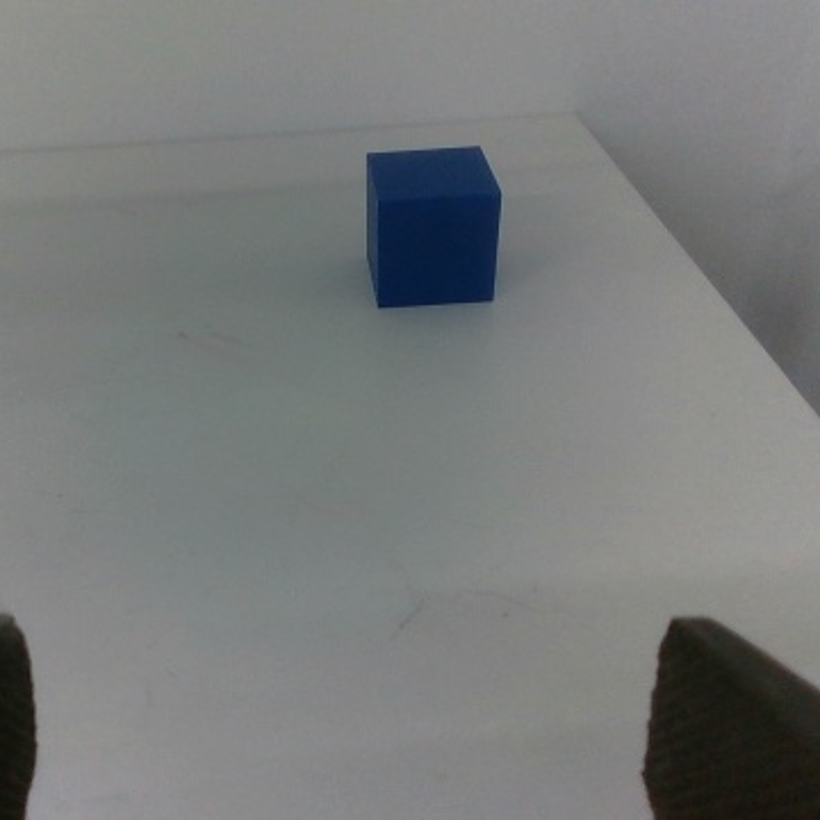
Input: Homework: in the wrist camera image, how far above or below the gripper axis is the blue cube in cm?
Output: 1.1 centimetres up.
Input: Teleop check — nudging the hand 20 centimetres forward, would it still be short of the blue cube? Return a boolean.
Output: True
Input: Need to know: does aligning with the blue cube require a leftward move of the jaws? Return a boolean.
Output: False
